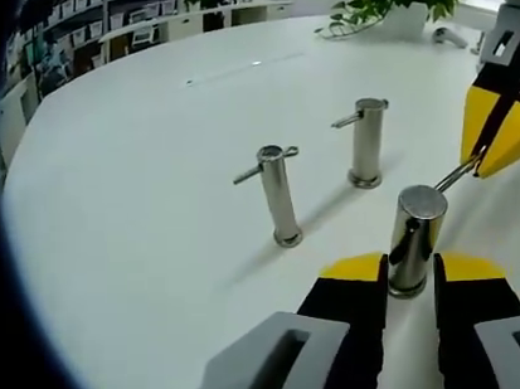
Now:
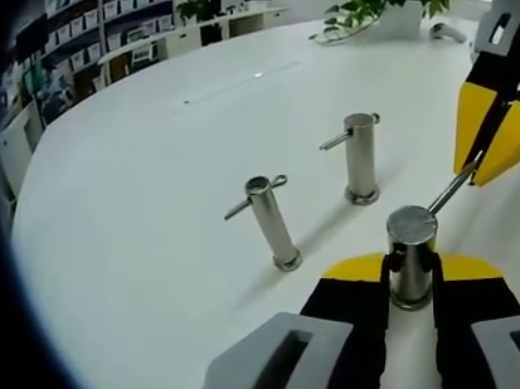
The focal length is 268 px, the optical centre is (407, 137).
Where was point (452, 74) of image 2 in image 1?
[454, 77]
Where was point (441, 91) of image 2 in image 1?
[442, 91]
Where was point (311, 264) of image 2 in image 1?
[311, 245]
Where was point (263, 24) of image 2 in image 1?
[267, 16]
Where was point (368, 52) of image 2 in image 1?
[372, 49]
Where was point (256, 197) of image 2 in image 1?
[267, 164]
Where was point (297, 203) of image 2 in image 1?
[300, 183]
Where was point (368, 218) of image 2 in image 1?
[369, 201]
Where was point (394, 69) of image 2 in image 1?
[397, 68]
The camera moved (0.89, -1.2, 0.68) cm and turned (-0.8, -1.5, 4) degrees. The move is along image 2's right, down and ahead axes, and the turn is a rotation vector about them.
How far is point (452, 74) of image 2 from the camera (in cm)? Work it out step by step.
Match in image 1: (454, 77)
Lens distortion: small
Without the rotation = (454, 77) rotated by (0.8, 1.5, -4) degrees = (457, 69)
Parallax in x = 457 - 452 = 5 px, too small to triangulate
Estimated depth ≈ 50.1 cm
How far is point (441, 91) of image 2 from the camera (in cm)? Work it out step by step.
Match in image 1: (442, 91)
Lens distortion: small
Without the rotation = (442, 91) rotated by (0.8, 1.5, -4) degrees = (446, 84)
Parallax in y = 84 - 91 = -7 px, too small to triangulate
Estimated depth ≈ 41.7 cm
